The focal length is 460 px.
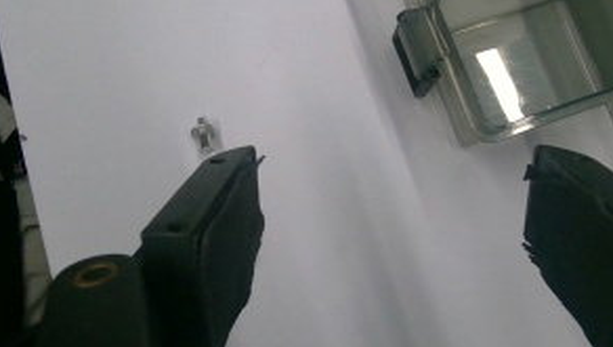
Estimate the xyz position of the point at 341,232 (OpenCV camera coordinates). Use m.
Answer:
(0.014, 0.023, 0.180)

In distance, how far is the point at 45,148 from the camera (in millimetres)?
196

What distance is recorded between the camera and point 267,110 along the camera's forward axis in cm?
18.7

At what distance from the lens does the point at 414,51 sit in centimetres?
15.3

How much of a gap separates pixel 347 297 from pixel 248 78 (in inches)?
3.77

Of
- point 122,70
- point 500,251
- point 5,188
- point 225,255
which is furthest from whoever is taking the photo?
point 5,188

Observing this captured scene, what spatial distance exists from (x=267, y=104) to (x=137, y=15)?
0.224ft

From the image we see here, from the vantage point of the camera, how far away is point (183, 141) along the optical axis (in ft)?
0.62

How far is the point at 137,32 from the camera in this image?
0.20m

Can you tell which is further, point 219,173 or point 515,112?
point 515,112

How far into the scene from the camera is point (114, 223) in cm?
19.0

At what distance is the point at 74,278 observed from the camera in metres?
0.07

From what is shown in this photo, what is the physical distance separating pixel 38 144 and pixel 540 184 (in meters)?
0.19

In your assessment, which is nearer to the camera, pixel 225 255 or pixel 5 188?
pixel 225 255

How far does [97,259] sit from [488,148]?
0.15m

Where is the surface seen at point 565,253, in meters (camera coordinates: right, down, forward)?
(0.048, 0.015, 0.081)

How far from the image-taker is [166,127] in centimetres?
19.2

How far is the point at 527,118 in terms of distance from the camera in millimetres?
135

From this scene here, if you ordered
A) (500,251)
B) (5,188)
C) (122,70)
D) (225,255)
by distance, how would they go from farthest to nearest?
(5,188) > (122,70) > (500,251) > (225,255)

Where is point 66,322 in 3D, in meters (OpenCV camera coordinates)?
(-0.029, 0.018, 0.061)

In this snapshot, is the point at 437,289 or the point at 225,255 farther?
the point at 437,289

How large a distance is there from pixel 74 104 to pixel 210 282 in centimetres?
15.3

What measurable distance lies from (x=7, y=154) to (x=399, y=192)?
222mm
